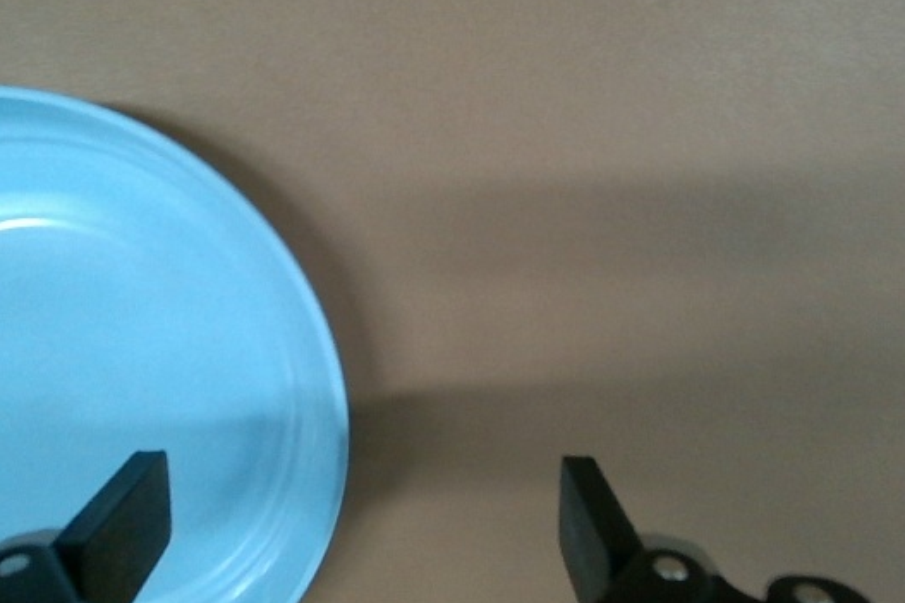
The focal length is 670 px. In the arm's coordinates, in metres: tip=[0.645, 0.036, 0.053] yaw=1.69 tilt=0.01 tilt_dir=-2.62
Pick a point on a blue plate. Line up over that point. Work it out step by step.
Blue plate: at (79, 303)
Where the gripper would land: (381, 392)
Error right in the picture: about -0.095 m
Error up in the picture: about 0.033 m
Picture right, in the arm's axes = (cos(yaw), sin(yaw)) = (cos(1.69), sin(1.69)) = (-0.119, 0.993)
Picture up, in the arm's axes = (-sin(yaw), cos(yaw)) = (-0.993, -0.119)
Move = error right * picture right + error up * picture up = -0.095 * (-0.119, 0.993) + 0.033 * (-0.993, -0.119) = (-0.021, -0.098) m
New position = tip + move = (0.645, 0.036) + (-0.021, -0.098) = (0.624, -0.062) m
Length of the move = sqrt((-0.021)^2 + (-0.098)^2) = 0.100 m
Lined up already (within 0.02 m)? 0.100 >= 0.02, so no
